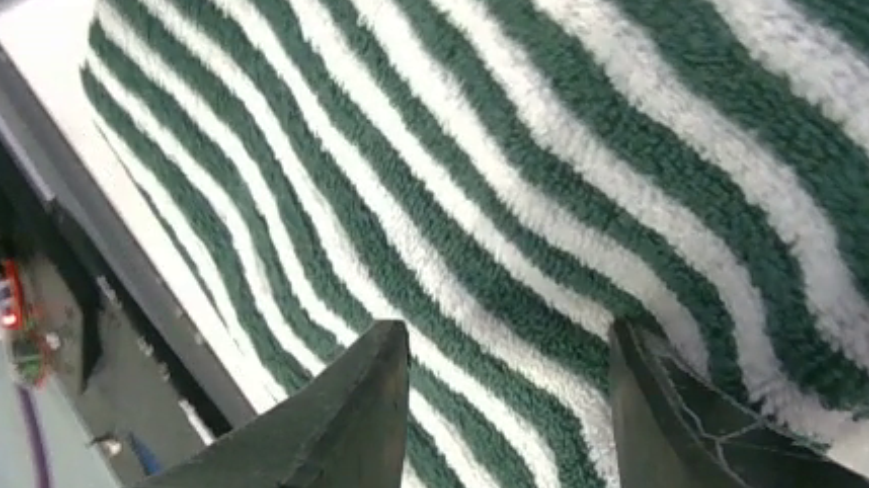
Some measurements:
the striped towel at [762, 49] left-right offset (centimetres; use signs: + is right) ... +3.3
